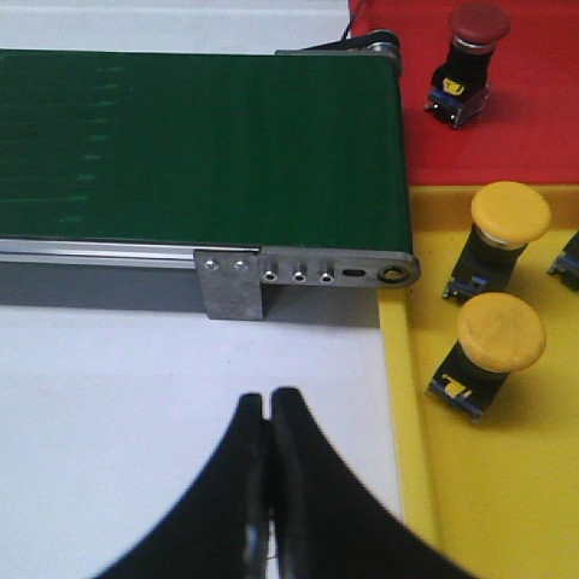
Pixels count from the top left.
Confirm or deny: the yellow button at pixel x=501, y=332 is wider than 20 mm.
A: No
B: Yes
B
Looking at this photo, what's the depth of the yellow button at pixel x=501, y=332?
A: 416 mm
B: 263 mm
B
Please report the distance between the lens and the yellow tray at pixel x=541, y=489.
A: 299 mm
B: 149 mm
A
